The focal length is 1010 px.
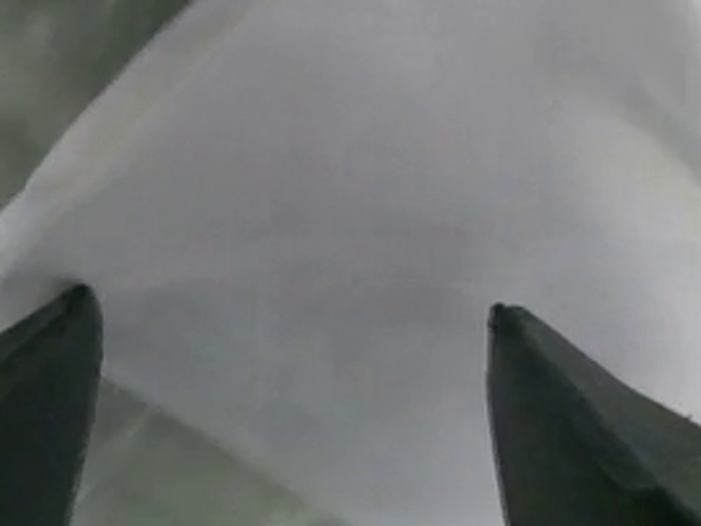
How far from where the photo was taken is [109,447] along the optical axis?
0.565ft

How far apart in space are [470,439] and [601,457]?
0.309ft

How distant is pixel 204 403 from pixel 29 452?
52mm

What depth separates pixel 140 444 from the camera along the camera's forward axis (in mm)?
173

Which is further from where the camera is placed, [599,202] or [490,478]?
[490,478]

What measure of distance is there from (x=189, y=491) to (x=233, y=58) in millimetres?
83

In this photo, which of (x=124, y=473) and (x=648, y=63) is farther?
(x=124, y=473)

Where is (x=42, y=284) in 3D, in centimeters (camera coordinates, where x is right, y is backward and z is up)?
(-4.6, -15.2, -0.3)

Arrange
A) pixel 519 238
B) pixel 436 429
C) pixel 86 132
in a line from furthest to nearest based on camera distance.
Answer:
pixel 436 429, pixel 519 238, pixel 86 132

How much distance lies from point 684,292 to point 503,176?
41mm

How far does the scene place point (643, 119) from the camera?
0.150 metres

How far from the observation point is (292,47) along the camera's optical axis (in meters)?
0.136

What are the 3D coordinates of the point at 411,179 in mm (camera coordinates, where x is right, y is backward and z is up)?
(9, -151, 13)

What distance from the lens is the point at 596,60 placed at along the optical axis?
0.143 m

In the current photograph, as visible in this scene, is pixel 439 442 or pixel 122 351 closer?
pixel 122 351

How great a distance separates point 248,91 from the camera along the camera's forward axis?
0.139 meters

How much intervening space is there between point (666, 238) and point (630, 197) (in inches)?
0.44

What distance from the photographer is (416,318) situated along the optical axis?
16.6cm

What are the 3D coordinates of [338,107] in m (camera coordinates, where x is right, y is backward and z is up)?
(-0.002, -0.142, 0.022)

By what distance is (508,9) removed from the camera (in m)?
0.137

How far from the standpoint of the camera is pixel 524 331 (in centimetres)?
13.1

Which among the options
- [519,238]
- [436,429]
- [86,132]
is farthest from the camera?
[436,429]

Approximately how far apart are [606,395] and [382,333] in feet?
0.210
